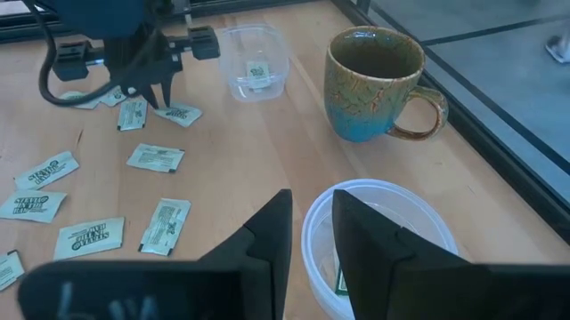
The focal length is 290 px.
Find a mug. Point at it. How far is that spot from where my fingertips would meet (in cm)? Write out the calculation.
Where the fingertips would meet: pixel (311, 208), depth ≈ 10.9 cm
Mug: pixel (375, 56), depth ≈ 34.1 cm
Ahead = object depth - fingertip depth = 34.1 - 10.9 = 23.2 cm
Right of the fingertips ≈ 9.9 cm
Down from the fingertips ≈ -14.0 cm
Straight-line distance = √(ahead² + right² + down²) = √(23.2² + 9.9² + (-14.0)²) = 28.8 cm
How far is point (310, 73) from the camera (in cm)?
46.7
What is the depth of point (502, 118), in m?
1.67
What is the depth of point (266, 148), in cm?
36.5
